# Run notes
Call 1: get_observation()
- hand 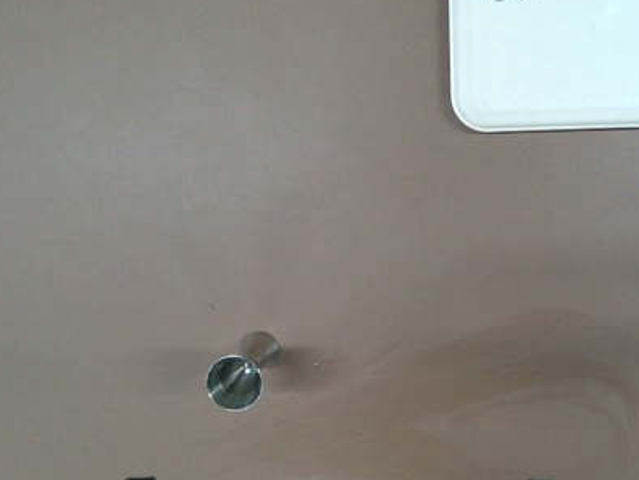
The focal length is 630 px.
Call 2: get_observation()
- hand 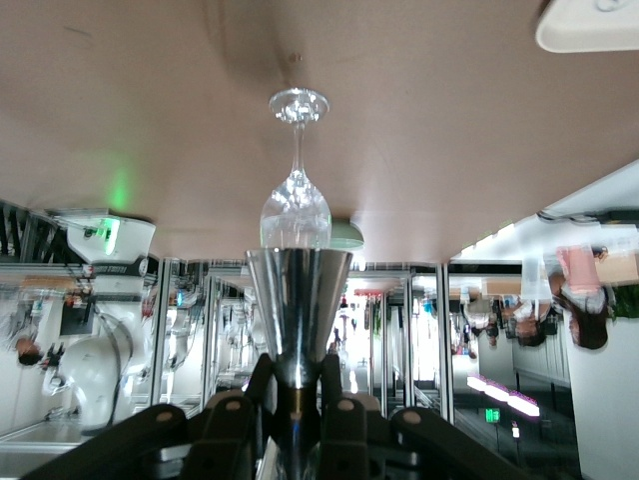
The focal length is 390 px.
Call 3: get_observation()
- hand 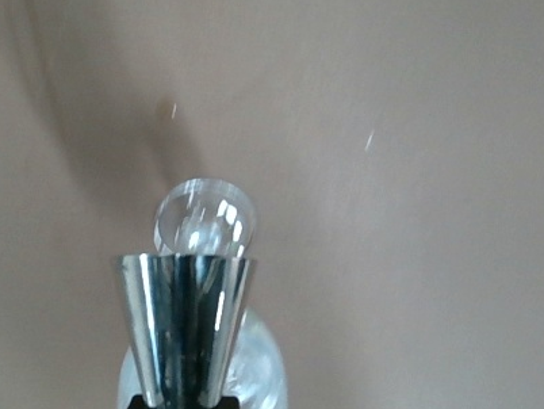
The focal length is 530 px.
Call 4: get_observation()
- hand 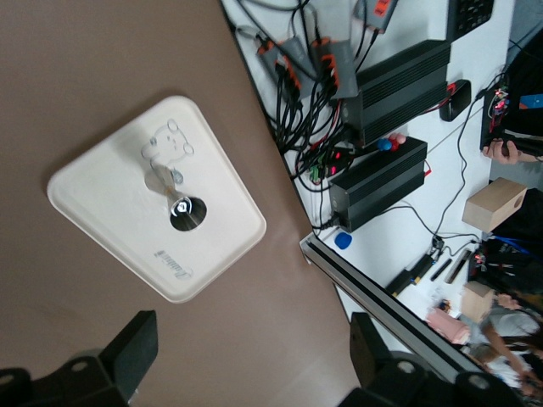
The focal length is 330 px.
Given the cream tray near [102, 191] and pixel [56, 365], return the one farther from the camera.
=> Pixel [56, 365].
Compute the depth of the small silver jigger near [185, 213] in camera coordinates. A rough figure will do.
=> 380 mm.
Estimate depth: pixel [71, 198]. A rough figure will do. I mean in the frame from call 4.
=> 415 mm.
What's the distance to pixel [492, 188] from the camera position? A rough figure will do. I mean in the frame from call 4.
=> 1133 mm.
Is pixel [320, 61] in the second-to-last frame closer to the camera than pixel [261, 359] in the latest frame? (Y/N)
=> Y.
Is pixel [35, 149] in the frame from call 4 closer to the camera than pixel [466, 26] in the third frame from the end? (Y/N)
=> N.
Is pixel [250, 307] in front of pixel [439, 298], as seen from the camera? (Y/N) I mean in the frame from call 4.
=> Y.
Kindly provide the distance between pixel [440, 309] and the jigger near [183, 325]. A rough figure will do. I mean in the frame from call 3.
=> 327 mm.
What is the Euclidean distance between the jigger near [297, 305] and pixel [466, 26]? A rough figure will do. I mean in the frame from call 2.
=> 302 mm.
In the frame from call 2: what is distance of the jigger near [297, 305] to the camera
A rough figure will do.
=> 134 mm.
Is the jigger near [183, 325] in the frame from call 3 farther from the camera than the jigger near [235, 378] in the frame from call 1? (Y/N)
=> N.
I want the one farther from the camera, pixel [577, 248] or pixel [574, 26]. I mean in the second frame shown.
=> Pixel [577, 248].
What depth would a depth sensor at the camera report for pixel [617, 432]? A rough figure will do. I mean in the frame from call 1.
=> 606 mm.
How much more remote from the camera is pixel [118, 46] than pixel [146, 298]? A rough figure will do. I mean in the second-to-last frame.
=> 165 mm.
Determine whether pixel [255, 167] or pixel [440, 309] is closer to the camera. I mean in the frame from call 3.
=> Pixel [255, 167].
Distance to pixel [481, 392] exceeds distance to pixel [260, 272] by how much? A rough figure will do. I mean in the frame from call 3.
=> 87 mm.
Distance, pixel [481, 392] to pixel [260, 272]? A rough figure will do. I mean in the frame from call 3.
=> 239 mm.
